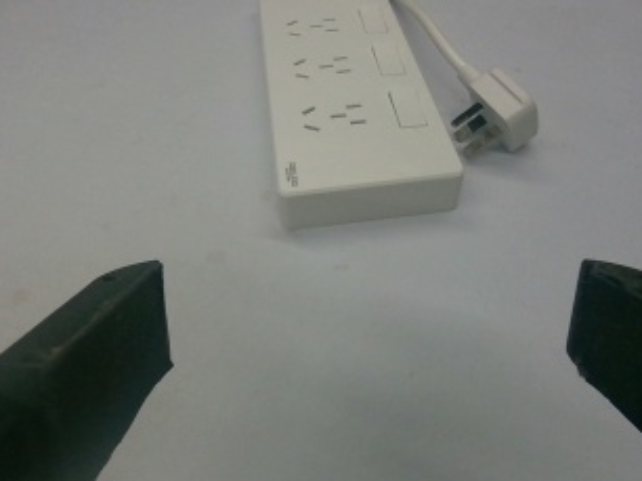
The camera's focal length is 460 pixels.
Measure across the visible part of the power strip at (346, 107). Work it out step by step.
Actual span ≈ 8.4 cm
Endpoints: (270, 115), (431, 99)
Apparent span = √((431 − 270)² + (115 − 99)²) = 162 px
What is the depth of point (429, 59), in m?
0.300
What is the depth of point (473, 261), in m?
0.208
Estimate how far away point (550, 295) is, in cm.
19.7
